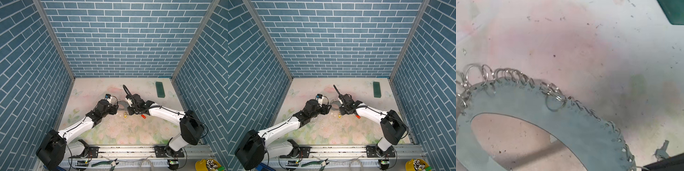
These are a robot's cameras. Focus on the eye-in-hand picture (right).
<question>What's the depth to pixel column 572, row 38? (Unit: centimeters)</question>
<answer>35.1 centimeters</answer>
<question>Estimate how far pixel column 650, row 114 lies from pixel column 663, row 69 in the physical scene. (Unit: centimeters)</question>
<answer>9.7 centimeters</answer>
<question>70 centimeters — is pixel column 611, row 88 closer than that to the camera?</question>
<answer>yep</answer>
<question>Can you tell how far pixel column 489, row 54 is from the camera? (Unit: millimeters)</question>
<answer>271 millimeters</answer>
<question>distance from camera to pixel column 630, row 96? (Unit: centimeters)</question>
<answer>35.3 centimeters</answer>
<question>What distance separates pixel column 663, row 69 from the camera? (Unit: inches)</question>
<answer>16.5 inches</answer>
